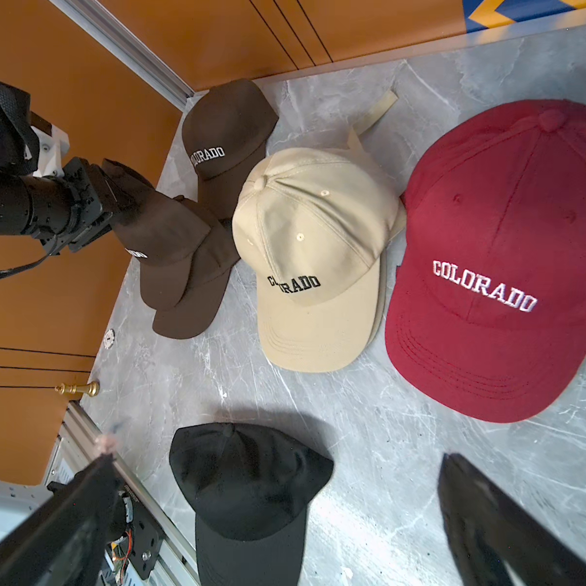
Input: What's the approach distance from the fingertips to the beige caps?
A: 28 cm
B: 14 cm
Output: A
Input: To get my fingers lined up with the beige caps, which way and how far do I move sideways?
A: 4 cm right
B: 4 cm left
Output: A
